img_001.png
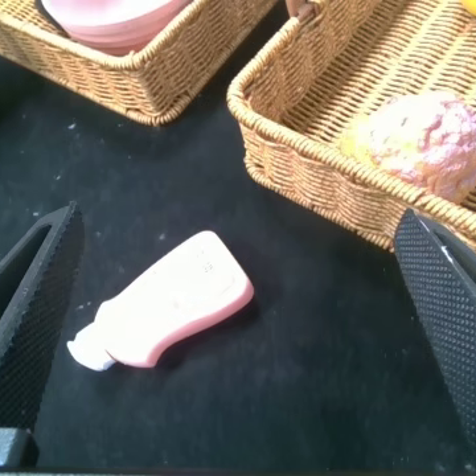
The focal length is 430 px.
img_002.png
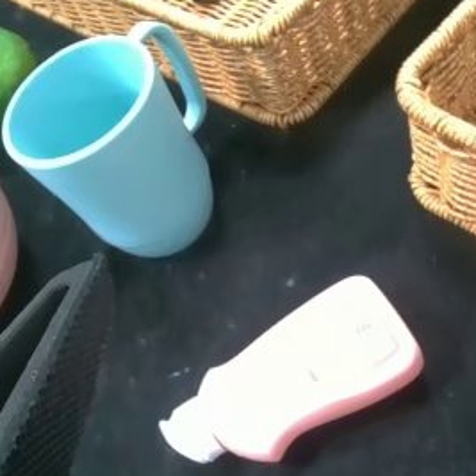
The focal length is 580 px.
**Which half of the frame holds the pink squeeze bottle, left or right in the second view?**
right

